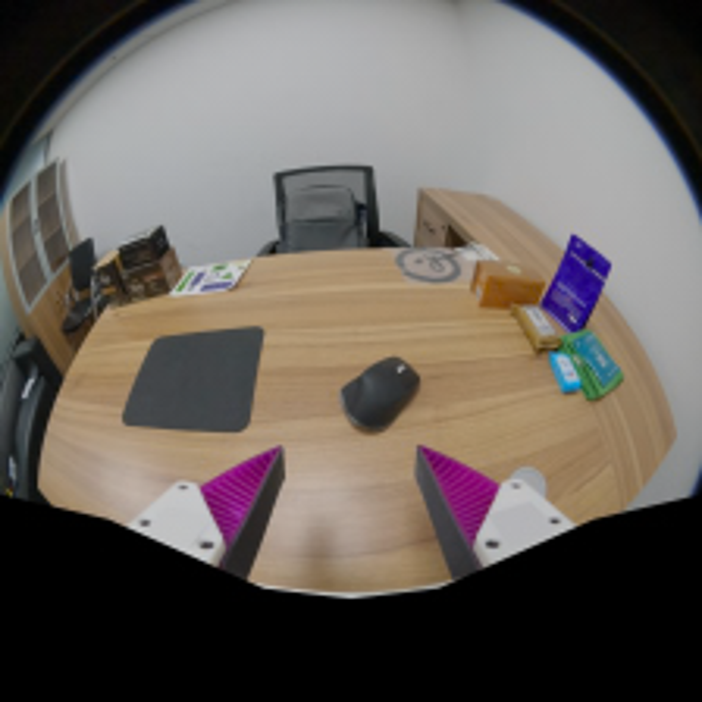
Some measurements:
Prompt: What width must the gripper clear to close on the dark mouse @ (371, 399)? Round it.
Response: The dark mouse @ (371, 399): about 7cm.

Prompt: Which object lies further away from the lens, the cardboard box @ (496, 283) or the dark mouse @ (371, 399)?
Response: The cardboard box sits farther back.

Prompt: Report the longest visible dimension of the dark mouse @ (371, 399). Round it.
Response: About 11cm, I think.

